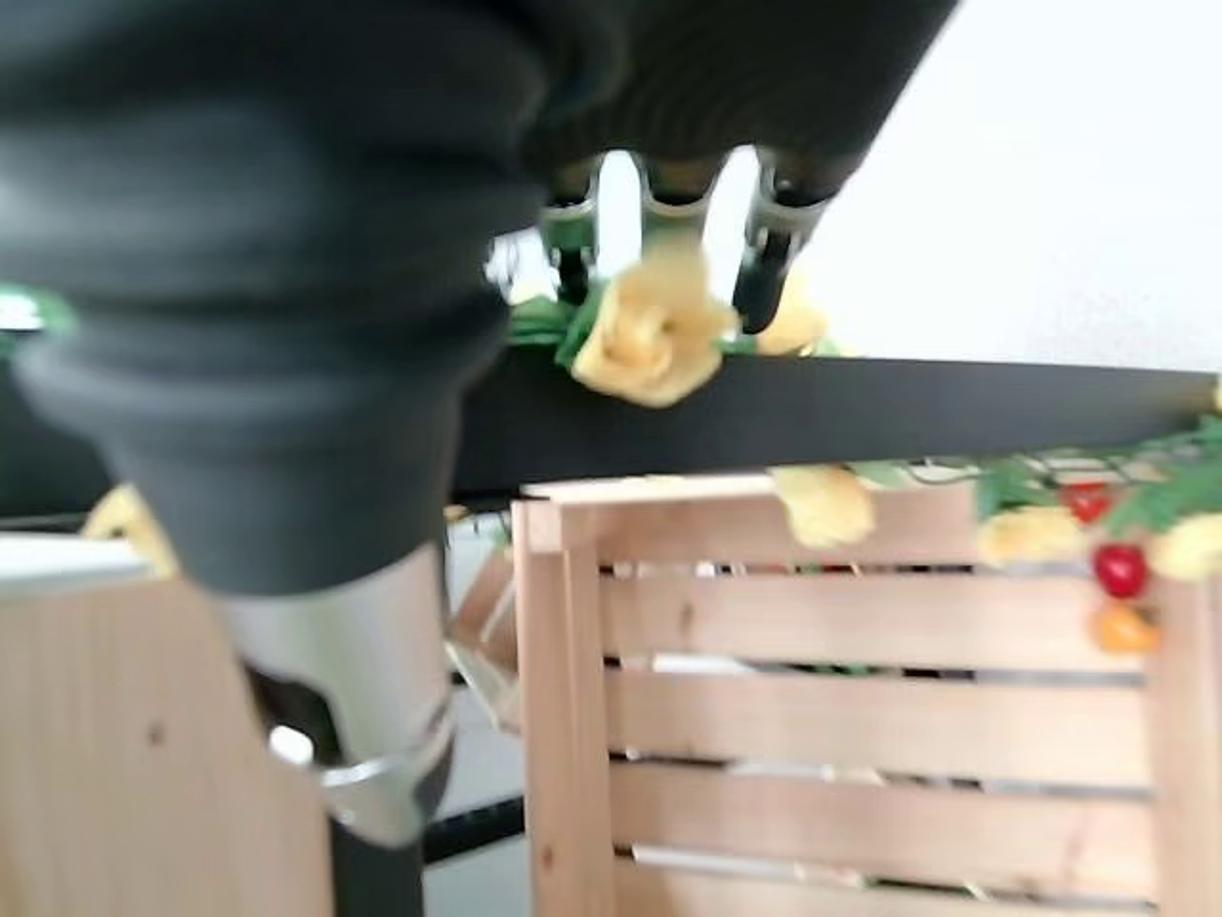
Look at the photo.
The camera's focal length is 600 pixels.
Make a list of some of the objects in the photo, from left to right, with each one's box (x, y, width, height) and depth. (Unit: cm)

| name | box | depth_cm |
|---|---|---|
| wooden crate | [0, 583, 332, 334] | 12.0 |
| yellow artificial flower | [82, 483, 97, 94] | 11.6 |
| green leaf garland | [510, 296, 67, 50] | 13.9 |
| wooden crate | [514, 487, 708, 430] | 44.6 |
| green leaf garland | [556, 283, 49, 88] | 13.6 |
| yellow artificial flower | [571, 235, 166, 172] | 12.5 |
| green leaf garland | [848, 460, 63, 29] | 20.6 |
| green leaf garland | [976, 458, 82, 64] | 24.0 |
| red artificial cherry | [1060, 483, 53, 42] | 24.9 |
| orange artificial fruit | [1090, 600, 69, 55] | 37.3 |
| red artificial cherry | [1092, 544, 56, 56] | 37.2 |
| green leaf garland | [1106, 460, 116, 79] | 24.3 |

